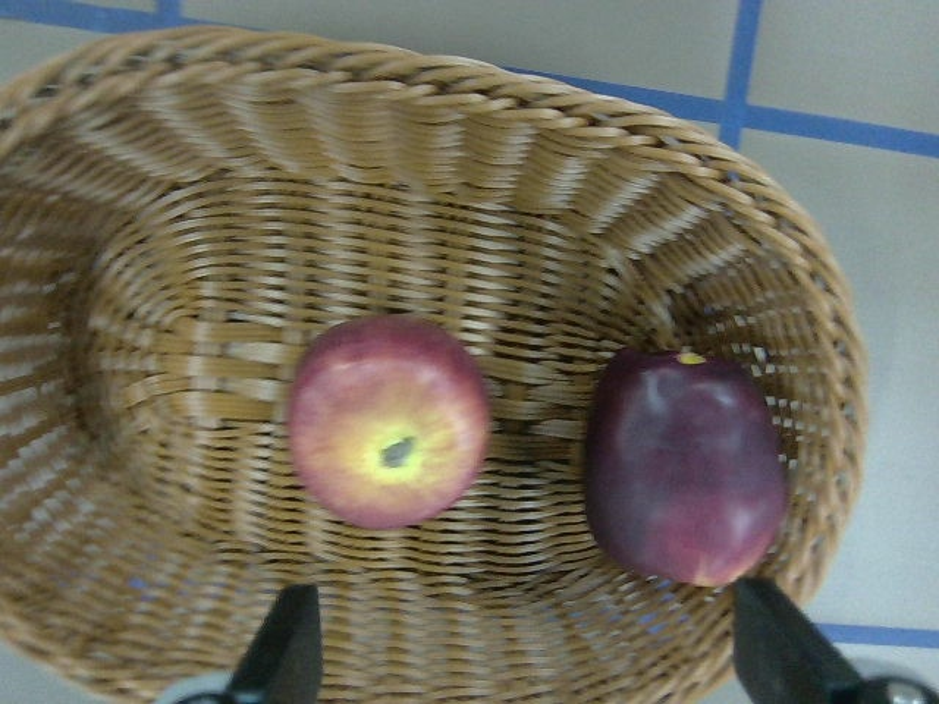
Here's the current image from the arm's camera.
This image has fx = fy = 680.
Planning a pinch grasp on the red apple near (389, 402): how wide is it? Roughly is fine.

I'd say 66 millimetres.

